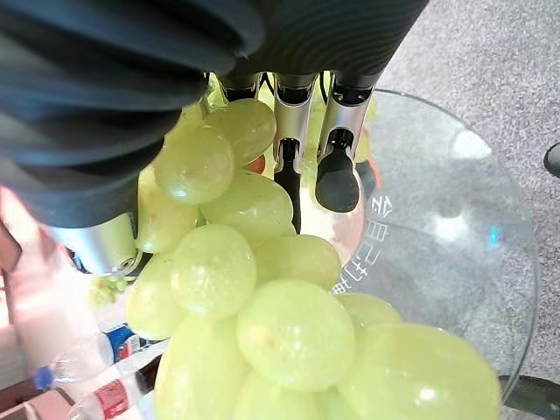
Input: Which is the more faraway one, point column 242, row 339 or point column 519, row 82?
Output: point column 519, row 82
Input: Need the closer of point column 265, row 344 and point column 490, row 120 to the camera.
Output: point column 265, row 344
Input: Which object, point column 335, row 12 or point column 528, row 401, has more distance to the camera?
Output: point column 528, row 401
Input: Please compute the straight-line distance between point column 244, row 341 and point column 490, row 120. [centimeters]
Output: about 70cm
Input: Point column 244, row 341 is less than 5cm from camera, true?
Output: no
